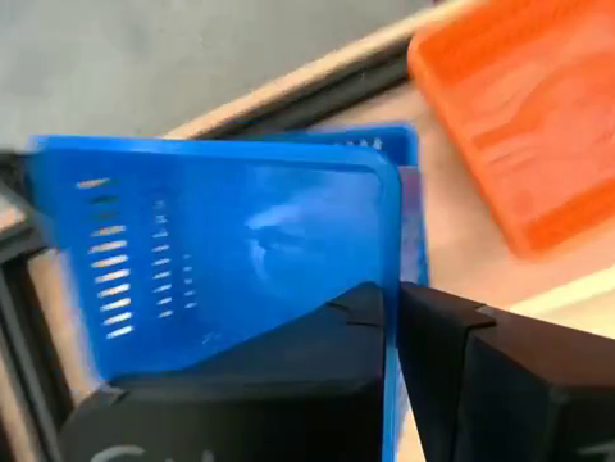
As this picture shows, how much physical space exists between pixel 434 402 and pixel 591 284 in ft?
0.666

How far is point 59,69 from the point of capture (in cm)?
105.9

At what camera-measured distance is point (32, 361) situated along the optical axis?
0.284 meters

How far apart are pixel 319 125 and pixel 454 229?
0.340 ft

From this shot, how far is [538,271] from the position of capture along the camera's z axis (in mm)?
228

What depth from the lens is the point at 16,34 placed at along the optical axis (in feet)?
3.567

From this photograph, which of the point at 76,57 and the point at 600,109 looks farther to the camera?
the point at 76,57

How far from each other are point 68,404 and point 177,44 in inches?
35.12

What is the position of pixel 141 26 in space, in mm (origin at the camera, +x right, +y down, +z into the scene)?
(-384, -477, 1008)

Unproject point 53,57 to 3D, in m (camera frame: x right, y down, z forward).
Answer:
(-0.611, -0.420, 1.064)

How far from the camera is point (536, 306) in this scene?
0.228m

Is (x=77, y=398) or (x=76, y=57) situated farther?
(x=76, y=57)

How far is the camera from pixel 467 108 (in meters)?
0.236

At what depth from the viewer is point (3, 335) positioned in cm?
28.6

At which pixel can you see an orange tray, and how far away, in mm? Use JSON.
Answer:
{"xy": [577, 116], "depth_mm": 222}

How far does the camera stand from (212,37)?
96.2 centimetres

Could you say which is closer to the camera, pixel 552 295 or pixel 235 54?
pixel 552 295

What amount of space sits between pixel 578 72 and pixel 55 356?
378 millimetres
